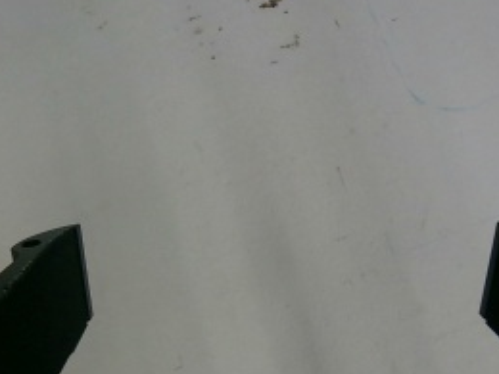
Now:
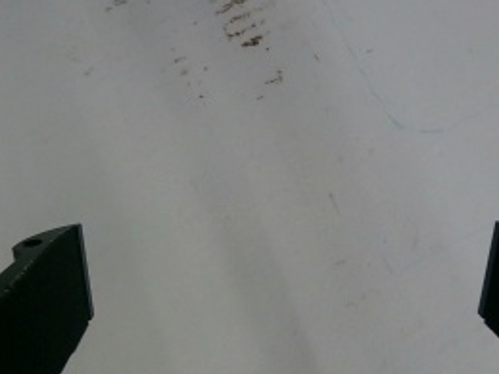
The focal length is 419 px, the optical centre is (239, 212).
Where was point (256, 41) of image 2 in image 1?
[275, 2]
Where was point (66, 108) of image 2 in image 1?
[77, 61]
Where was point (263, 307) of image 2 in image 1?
[258, 277]
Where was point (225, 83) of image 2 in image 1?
[239, 45]
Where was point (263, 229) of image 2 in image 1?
[265, 198]
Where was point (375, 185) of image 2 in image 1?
[386, 161]
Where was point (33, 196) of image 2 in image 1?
[39, 147]
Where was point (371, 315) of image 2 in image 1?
[368, 295]
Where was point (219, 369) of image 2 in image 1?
[208, 334]
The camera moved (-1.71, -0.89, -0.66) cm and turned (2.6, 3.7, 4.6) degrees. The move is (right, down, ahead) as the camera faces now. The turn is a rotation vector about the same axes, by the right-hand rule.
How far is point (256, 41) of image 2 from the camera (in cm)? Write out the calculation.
Match in image 1: (275, 2)
Lens distortion: small
With the camera's turn undone = (275, 2) rotated by (-2.6, -3.7, -4.6) degrees = (232, 25)
Shift in x = 232 - 256 = -24 px
Pixels from centre = 232 - 239 = -7 px
Depth = (focal length * move right - pixels from centre * move ahead) / shift = (419 * (-1.71) - (-7) * (-0.66)) / (-24) = (-716.49 - 4.62) / (-24) = -721.11 / (-24) = 30.0 cm
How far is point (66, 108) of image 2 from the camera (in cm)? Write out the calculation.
Match in image 1: (77, 61)
Lens distortion: small
With the camera's turn undone = (77, 61) rotated by (-2.6, -3.7, -4.6) degrees = (37, 93)
Shift in x = 37 - 66 = -29 px
Pixels from centre = 37 - 239 = -202 px
Depth = (focal length * move right - pixels from centre * move ahead) / shift = (419 * (-1.71) - (-202) * (-0.66)) / (-29) = (-716.49 - 133.32) / (-29) = -849.81 / (-29) = 29.3 cm
